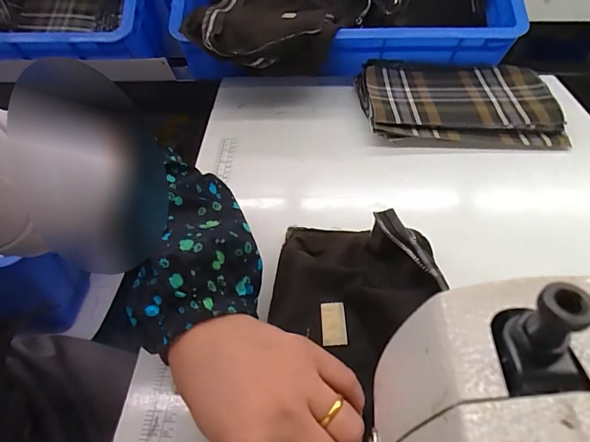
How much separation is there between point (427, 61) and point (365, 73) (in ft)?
0.375

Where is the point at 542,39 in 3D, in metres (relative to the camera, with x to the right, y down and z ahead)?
(0.546, -0.401, 0.852)

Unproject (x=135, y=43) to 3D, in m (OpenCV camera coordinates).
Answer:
(-0.233, -0.259, 0.564)

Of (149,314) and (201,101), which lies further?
(201,101)

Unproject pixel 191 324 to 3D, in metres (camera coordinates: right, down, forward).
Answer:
(-0.065, 0.065, 0.244)

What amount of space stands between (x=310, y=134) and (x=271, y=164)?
73mm

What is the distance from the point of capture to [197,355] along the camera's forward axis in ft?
0.759

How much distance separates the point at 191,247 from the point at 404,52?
19.23 inches

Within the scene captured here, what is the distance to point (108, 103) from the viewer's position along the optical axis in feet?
2.131

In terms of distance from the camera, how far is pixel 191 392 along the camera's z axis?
0.220 meters

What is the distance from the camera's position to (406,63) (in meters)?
0.600

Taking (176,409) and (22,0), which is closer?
(176,409)

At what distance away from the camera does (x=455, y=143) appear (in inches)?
19.38

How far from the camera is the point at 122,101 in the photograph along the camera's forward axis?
2.138 feet

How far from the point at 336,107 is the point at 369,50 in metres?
0.107

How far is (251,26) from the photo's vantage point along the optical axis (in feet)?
1.714

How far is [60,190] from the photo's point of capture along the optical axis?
0.277 meters

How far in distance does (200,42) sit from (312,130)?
18.3 centimetres

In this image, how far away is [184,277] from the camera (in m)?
0.255

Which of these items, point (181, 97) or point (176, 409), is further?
point (181, 97)

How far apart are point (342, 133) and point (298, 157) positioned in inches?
2.82

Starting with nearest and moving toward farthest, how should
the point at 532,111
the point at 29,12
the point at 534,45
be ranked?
1. the point at 532,111
2. the point at 29,12
3. the point at 534,45

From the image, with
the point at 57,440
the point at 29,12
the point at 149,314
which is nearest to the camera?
the point at 149,314
